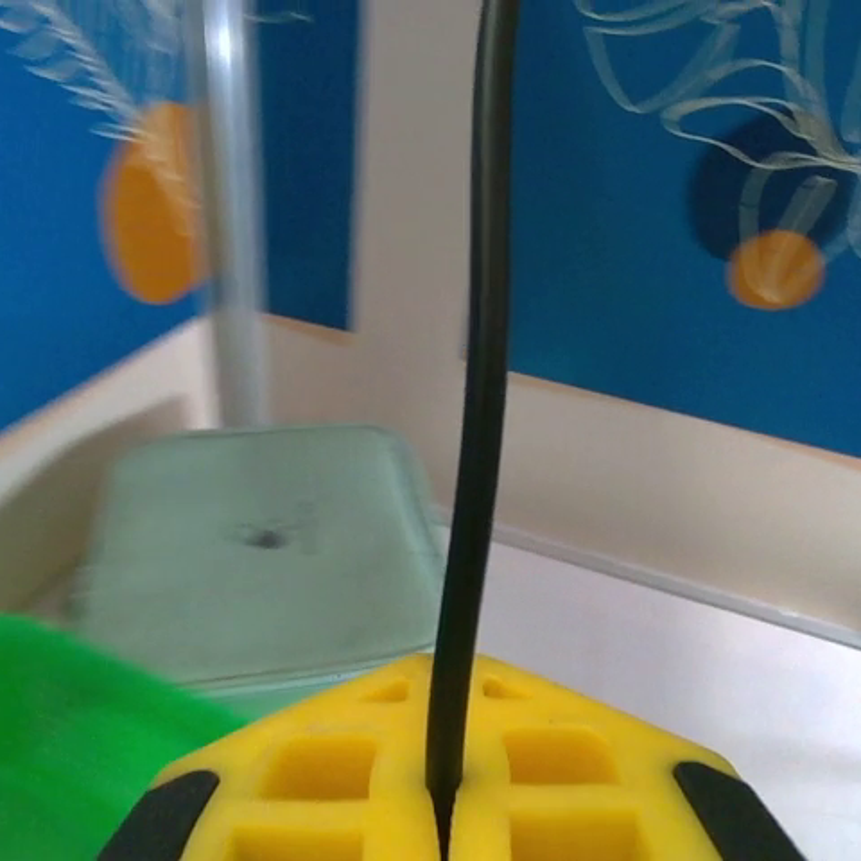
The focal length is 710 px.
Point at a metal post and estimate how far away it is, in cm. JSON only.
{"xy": [221, 36], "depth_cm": 54.7}
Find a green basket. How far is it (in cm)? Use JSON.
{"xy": [13, 743], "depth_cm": 40.3}
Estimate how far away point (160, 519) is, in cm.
48.4
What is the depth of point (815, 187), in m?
0.49
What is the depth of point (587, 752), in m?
0.07
